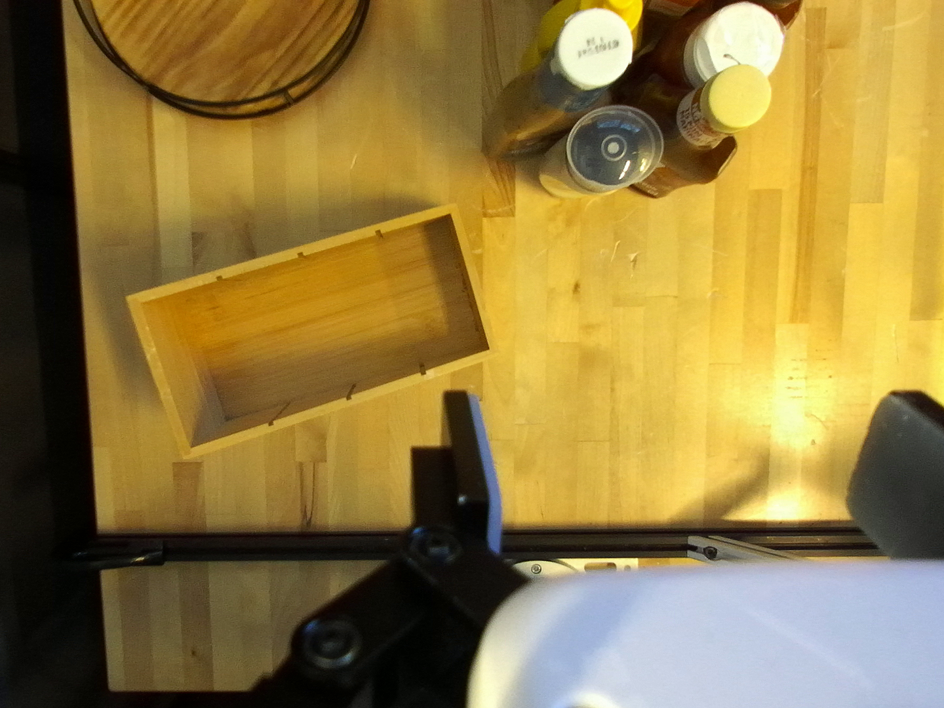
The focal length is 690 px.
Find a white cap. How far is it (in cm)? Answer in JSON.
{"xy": [595, 38], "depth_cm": 37.5}
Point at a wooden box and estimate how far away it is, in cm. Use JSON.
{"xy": [311, 328], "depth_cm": 60.2}
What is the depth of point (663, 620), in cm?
7.4
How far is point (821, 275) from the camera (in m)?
0.59
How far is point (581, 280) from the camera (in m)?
0.60
